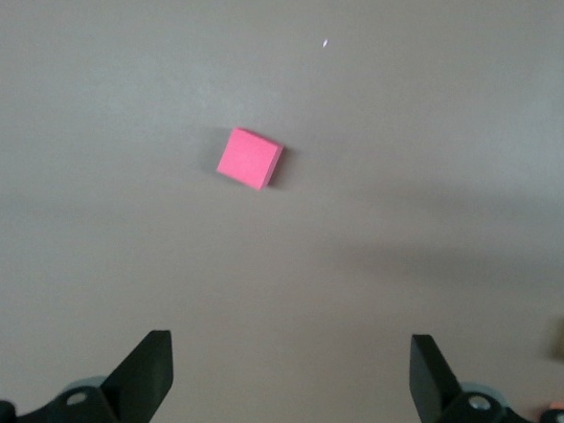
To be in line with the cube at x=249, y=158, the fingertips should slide 74 millimeters to the left.
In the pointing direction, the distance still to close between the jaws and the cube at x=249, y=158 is 346 millimeters.
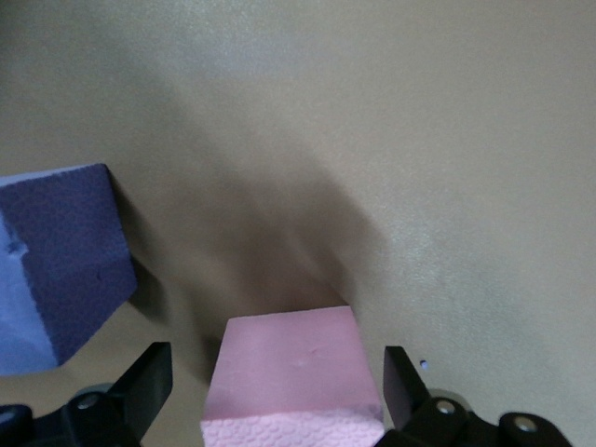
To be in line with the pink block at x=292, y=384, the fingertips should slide 8 millimeters to the right.
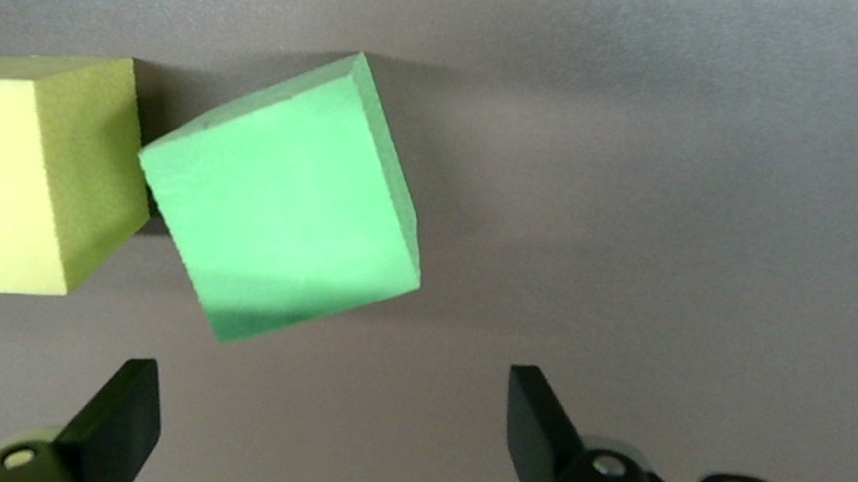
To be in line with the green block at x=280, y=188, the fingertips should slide 13 millimeters to the left.
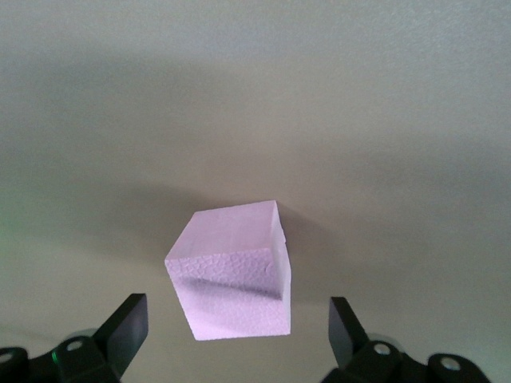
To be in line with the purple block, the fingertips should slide 5 millimeters to the left.
